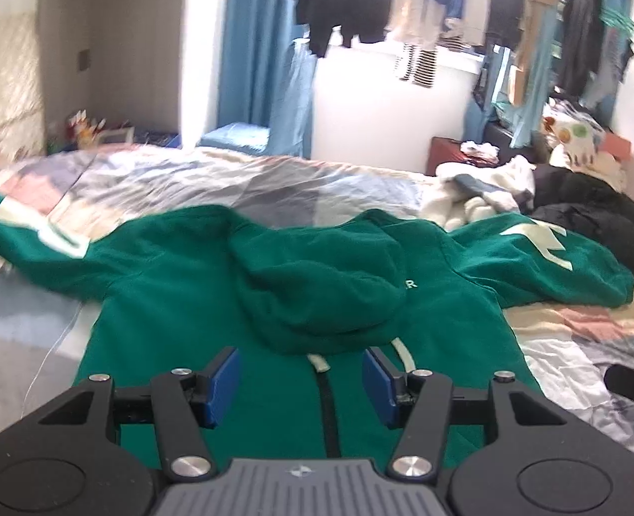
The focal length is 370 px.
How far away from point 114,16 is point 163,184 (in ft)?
3.500

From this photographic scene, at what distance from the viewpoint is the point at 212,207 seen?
67.1cm

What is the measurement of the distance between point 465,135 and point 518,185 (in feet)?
6.139

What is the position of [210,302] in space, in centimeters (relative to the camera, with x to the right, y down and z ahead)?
(-14.7, 6.0, 50.5)

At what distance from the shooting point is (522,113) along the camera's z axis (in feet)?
4.961

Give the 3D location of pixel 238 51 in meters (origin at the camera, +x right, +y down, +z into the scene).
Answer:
(-0.472, -1.267, 2.037)

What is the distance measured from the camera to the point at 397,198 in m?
0.918

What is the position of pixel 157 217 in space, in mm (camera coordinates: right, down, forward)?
(-288, -75, 639)

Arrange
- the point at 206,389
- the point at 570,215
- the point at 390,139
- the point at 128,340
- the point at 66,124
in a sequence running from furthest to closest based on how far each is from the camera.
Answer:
the point at 390,139
the point at 66,124
the point at 570,215
the point at 128,340
the point at 206,389

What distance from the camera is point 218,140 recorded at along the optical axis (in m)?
1.768

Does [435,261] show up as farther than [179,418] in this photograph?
Yes

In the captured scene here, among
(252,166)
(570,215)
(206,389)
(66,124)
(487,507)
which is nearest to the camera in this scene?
(487,507)

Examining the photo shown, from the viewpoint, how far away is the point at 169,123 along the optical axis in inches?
59.01

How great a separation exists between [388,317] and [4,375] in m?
0.516

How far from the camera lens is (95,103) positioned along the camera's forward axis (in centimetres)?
140.6

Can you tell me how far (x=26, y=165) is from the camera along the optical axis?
722 millimetres

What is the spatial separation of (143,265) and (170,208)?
0.851 feet

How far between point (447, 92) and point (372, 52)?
1.968 feet

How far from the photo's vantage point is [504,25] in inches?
48.87

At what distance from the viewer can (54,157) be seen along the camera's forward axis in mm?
829

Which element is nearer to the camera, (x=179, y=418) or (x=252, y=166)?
(x=179, y=418)

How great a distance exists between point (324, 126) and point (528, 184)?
1764 mm

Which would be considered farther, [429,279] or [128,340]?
[429,279]
